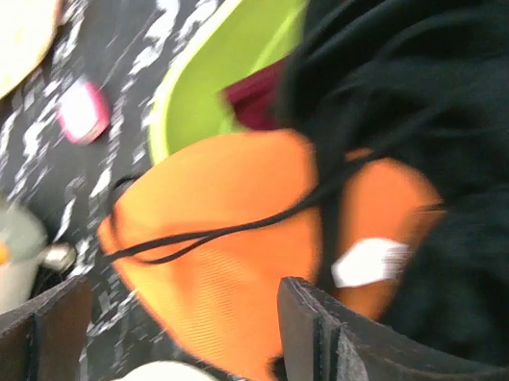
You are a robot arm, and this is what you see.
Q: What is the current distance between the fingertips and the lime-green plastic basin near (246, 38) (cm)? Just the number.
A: 19.7
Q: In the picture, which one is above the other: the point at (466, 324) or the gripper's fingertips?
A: the gripper's fingertips
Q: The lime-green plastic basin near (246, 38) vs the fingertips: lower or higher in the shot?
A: higher
